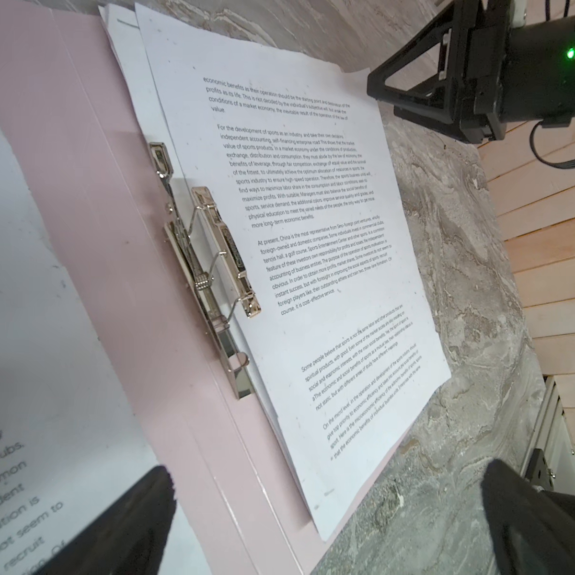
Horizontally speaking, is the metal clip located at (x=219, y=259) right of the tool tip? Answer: no
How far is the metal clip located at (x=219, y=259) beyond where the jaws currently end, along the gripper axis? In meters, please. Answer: roughly 0.102m
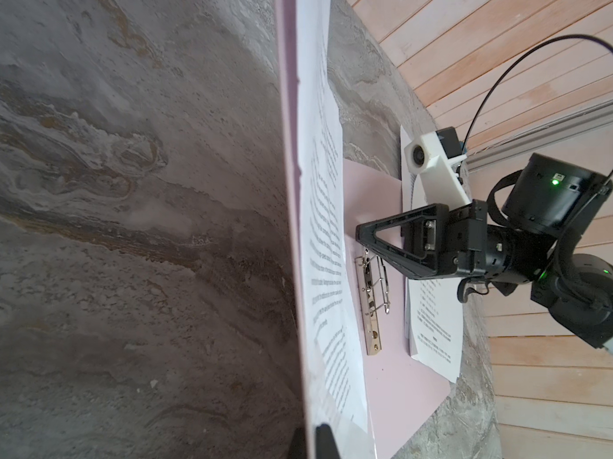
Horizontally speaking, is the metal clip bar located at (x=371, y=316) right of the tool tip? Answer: yes
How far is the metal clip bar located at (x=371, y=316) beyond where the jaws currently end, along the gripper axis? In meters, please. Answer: roughly 0.207m
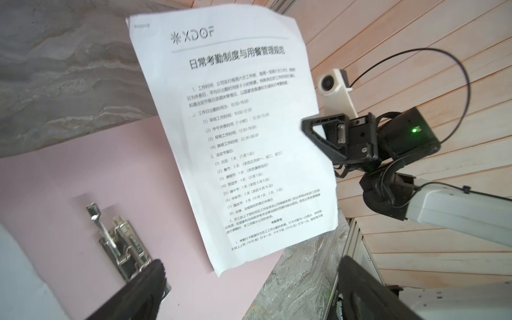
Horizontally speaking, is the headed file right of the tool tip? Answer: no
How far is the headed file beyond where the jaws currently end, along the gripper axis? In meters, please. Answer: roughly 0.149m
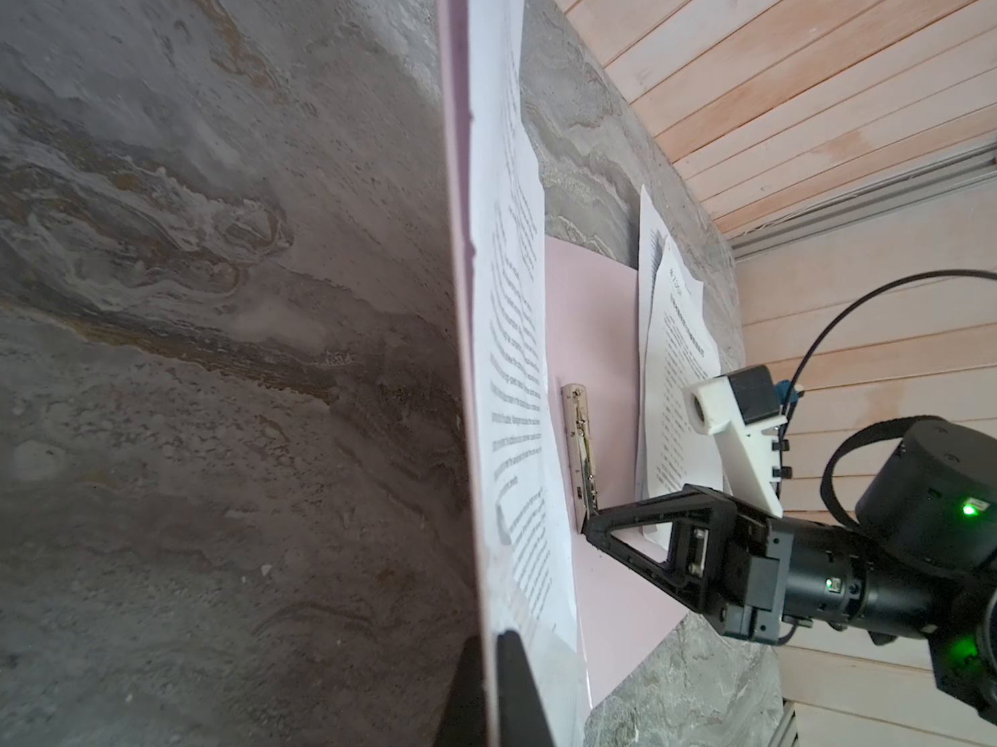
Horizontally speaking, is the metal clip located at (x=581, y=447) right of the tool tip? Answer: yes
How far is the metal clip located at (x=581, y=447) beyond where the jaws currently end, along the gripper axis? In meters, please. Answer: roughly 0.214m
